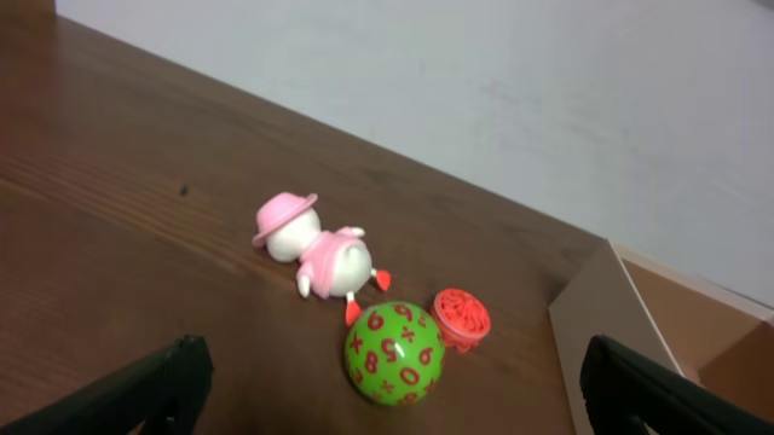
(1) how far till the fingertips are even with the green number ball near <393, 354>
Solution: 10.3 centimeters.
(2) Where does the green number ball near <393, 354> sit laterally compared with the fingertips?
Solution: 0.3 centimeters to the right.
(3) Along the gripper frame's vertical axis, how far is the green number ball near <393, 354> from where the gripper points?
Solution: 10.3 centimeters down.
